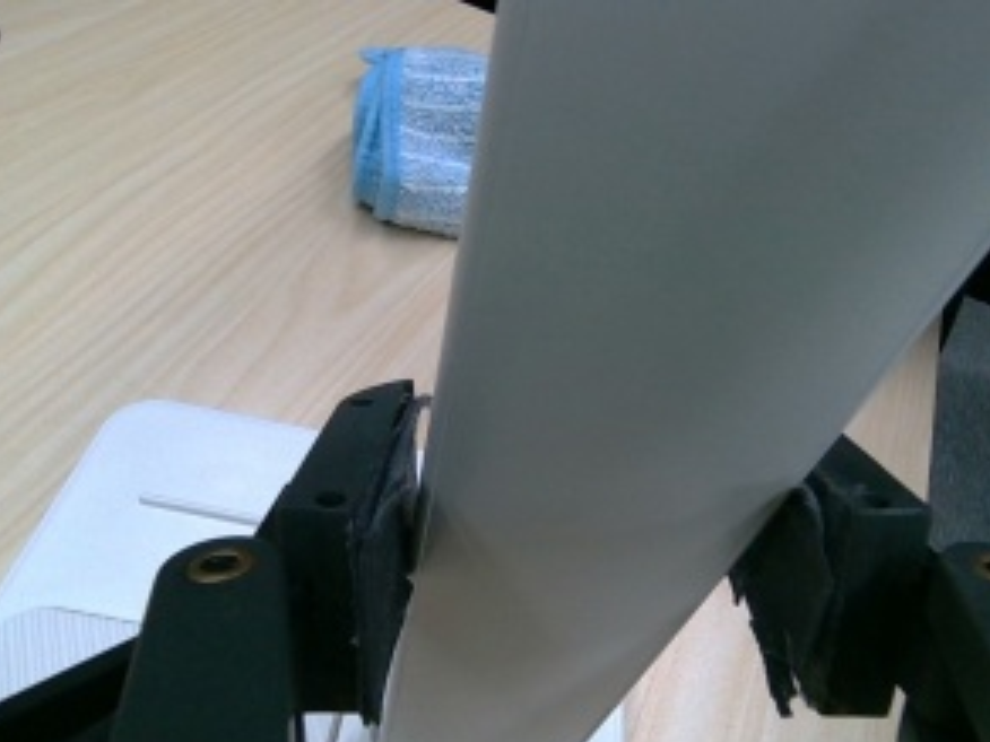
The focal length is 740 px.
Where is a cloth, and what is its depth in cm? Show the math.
Pixel: (418, 137)
Edges: (399, 225), (427, 48)
Span in the image = √((427 - 399)² + (225 - 48)²) = 179 px
Real span ≈ 8.1 cm
Depth = focal length · real span / span in the image = 740 · 8.1 / 179 = 33.5 cm
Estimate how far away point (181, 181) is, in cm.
33.2
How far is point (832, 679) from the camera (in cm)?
7.8
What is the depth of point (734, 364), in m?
0.067
